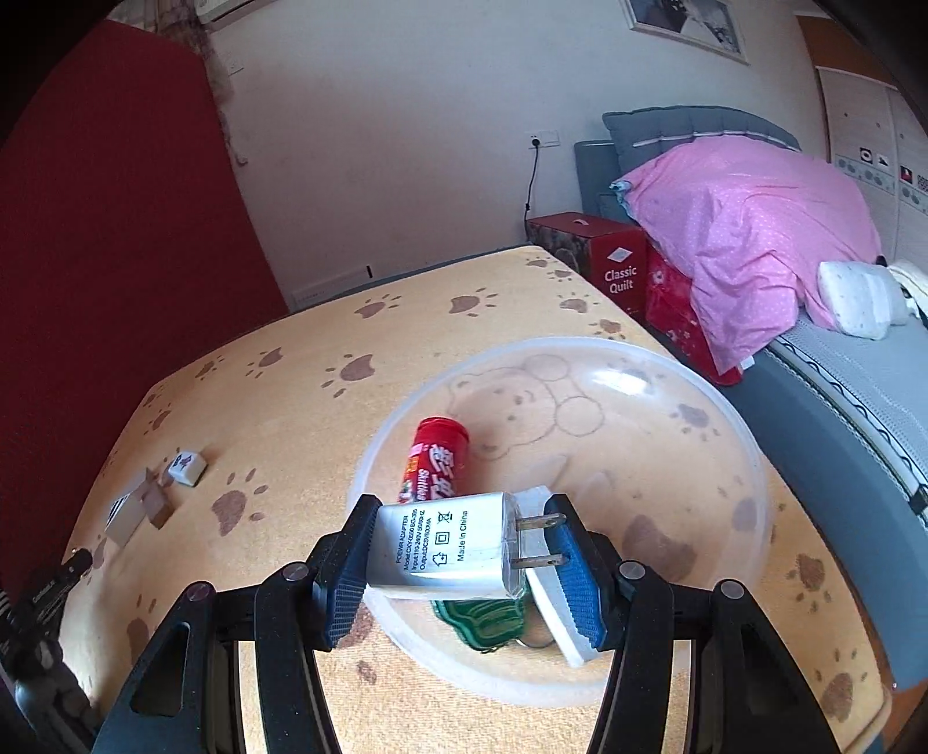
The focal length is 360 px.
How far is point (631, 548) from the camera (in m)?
0.160
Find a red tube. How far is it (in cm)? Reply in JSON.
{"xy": [432, 464], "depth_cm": 19.2}
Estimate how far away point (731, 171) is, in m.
0.769
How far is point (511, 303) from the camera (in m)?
0.375
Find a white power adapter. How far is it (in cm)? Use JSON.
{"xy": [446, 546], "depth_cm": 9.4}
